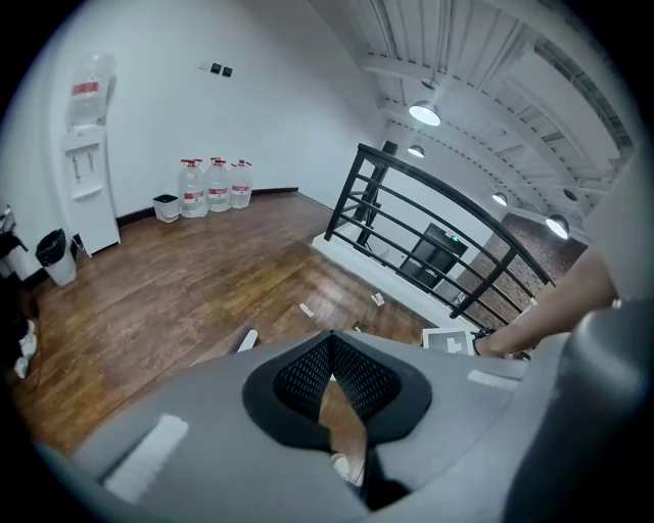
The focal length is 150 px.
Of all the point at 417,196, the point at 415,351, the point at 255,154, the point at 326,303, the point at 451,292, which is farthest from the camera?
the point at 451,292

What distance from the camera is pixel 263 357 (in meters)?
0.073

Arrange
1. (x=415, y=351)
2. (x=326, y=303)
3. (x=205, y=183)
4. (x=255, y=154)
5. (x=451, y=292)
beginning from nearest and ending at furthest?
(x=415, y=351) < (x=326, y=303) < (x=205, y=183) < (x=255, y=154) < (x=451, y=292)

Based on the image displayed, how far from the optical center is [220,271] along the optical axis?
2.904 ft

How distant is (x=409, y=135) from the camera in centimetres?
411.5

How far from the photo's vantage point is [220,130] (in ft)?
3.465

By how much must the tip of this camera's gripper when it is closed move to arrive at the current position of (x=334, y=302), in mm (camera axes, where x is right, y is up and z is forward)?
(41, -265, 930)

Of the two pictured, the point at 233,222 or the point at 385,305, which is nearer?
the point at 385,305

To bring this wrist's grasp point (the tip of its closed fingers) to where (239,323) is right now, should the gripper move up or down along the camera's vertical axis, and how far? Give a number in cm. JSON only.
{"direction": "down", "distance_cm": 28.8}

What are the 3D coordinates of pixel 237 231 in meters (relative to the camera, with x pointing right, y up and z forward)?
(-0.809, 0.230, 1.265)

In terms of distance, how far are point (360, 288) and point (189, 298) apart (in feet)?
3.878

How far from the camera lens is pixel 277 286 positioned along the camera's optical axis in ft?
3.198

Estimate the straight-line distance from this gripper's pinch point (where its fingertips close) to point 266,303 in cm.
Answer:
84.9

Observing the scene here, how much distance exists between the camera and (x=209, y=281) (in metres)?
0.799

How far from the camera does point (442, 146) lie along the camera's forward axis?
3.771 metres

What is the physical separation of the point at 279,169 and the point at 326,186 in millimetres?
1656

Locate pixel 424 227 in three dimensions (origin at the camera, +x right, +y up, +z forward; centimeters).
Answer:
(357.5, 109.5, 509.8)

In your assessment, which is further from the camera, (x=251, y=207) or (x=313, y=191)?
(x=313, y=191)

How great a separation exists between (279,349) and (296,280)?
3.352 feet

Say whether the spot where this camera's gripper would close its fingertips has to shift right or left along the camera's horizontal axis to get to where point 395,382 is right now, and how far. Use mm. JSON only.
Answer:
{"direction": "right", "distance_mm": 22}

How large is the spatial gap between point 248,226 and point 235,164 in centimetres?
73.6

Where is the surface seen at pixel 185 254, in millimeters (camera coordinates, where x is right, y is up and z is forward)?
(-989, 14, 851)

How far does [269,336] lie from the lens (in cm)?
70.1

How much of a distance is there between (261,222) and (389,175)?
16.227ft

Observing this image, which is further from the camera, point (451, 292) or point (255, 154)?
point (451, 292)

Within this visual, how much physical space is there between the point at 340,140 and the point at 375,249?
12.849 feet

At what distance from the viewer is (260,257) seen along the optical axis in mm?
1120
